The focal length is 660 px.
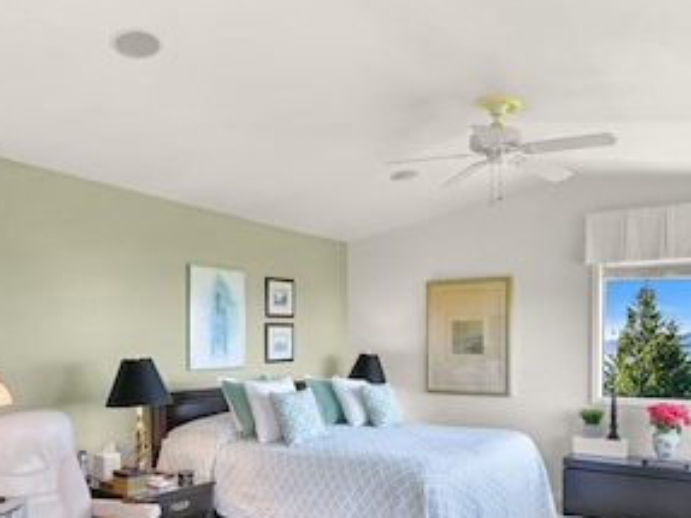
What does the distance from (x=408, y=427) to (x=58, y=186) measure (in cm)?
286

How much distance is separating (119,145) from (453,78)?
6.22 feet

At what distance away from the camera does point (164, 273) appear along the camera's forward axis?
470 centimetres

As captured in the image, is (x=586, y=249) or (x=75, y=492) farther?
(x=586, y=249)

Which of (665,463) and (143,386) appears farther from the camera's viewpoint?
(665,463)

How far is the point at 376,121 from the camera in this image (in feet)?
12.8

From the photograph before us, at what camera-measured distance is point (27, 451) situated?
308 cm

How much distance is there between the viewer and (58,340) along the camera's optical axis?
3877mm

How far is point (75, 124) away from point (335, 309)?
354cm

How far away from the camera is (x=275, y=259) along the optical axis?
19.1ft

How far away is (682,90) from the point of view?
10.8ft

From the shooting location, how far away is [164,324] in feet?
15.3

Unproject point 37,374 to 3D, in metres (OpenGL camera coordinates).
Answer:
(-1.80, -0.68, -3.71)

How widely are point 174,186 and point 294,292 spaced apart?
69.6 inches

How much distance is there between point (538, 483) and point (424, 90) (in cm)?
273

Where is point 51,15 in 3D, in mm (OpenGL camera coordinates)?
(-1121, 905, -2604)

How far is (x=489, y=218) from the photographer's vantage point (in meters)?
6.07

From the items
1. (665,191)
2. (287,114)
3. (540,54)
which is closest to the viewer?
(540,54)

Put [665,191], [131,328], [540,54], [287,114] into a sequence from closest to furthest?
1. [540,54]
2. [287,114]
3. [131,328]
4. [665,191]

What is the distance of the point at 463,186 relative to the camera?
5681 millimetres

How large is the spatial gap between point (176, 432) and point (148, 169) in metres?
1.73

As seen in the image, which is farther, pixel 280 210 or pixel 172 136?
pixel 280 210

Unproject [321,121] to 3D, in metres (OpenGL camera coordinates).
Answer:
(-0.15, 0.75, -3.87)
